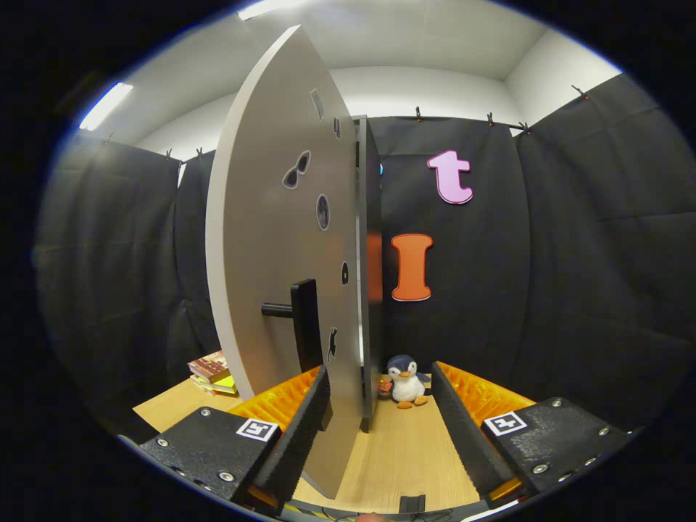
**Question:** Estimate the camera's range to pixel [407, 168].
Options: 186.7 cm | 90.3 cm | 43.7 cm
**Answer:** 90.3 cm

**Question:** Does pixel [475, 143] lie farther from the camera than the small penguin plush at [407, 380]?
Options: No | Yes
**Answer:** Yes

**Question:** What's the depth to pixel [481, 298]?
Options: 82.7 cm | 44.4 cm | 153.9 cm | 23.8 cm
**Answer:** 82.7 cm

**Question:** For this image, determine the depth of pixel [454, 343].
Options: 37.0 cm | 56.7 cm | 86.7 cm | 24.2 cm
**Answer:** 86.7 cm

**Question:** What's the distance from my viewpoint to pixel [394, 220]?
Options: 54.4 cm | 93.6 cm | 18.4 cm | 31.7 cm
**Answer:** 93.6 cm

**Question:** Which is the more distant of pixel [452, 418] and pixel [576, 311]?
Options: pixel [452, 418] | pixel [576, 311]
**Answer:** pixel [576, 311]

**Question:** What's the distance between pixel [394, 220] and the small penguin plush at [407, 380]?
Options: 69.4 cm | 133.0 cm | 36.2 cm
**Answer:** 69.4 cm

